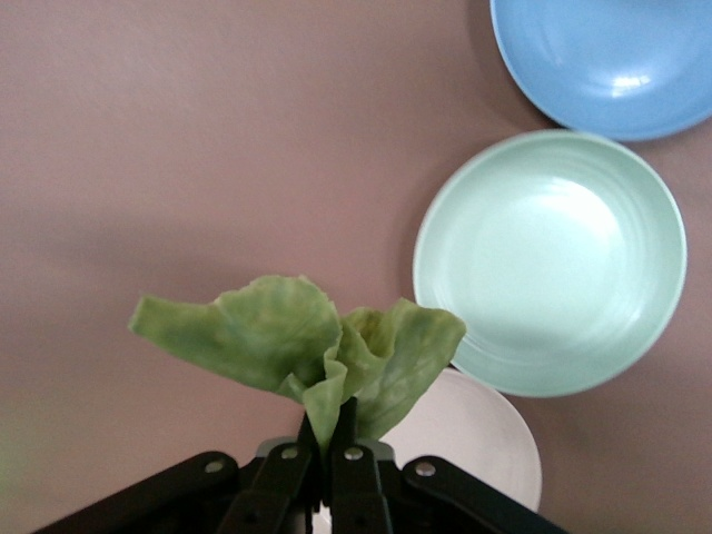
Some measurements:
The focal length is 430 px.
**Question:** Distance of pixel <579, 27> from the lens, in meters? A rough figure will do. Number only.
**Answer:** 0.30

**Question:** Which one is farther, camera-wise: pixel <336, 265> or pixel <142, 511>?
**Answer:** pixel <336, 265>

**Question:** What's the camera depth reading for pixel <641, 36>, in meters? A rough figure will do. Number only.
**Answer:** 0.30

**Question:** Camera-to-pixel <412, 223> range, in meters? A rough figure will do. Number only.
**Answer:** 0.34

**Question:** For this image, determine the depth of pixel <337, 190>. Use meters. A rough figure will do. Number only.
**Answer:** 0.33

